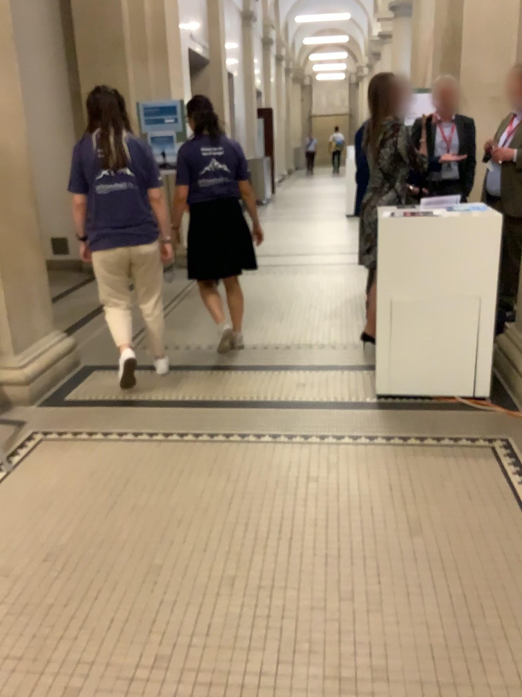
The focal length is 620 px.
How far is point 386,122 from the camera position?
3.87 metres

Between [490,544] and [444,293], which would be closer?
[490,544]

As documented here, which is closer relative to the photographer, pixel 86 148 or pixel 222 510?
pixel 222 510

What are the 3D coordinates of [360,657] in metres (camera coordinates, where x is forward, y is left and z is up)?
(1.74, -0.28, -0.87)

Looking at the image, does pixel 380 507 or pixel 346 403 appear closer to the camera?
pixel 380 507

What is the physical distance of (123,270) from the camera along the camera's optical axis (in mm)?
3664

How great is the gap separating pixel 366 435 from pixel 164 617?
144 cm

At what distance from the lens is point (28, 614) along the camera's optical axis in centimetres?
197

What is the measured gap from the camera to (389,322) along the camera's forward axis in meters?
3.35

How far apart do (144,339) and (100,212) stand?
897 mm

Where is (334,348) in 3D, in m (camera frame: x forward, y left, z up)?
(4.21, -0.50, 0.00)

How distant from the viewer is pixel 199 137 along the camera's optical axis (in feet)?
13.0

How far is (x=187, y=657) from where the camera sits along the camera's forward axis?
1.77 metres

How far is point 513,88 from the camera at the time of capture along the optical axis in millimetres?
4389

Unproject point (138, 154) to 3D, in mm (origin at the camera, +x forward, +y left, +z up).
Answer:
(3497, 693, 1095)

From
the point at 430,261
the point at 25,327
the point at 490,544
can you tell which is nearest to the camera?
the point at 490,544

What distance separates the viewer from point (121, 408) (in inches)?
136

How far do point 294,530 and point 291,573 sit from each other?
24 centimetres

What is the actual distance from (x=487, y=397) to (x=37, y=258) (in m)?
2.78

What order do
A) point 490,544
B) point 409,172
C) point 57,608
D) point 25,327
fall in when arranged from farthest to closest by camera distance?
1. point 409,172
2. point 25,327
3. point 490,544
4. point 57,608

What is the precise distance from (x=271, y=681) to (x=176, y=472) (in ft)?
4.00

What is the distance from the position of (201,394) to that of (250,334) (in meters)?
1.12

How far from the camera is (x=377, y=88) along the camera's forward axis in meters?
3.82
